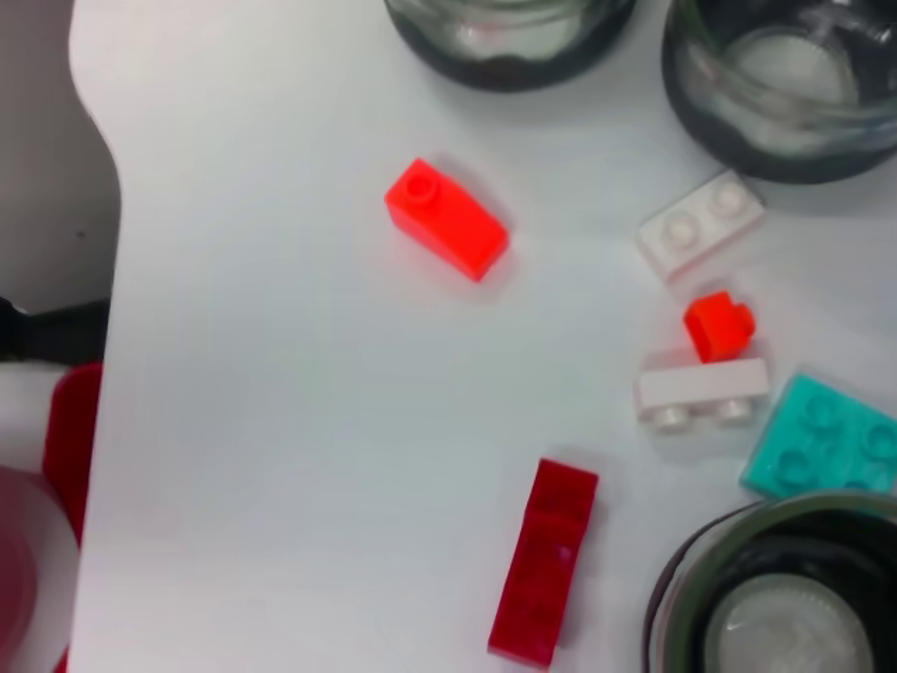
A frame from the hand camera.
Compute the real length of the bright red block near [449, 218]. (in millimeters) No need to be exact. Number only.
37

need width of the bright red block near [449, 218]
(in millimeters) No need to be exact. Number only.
20

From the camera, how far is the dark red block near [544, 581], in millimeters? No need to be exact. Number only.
216

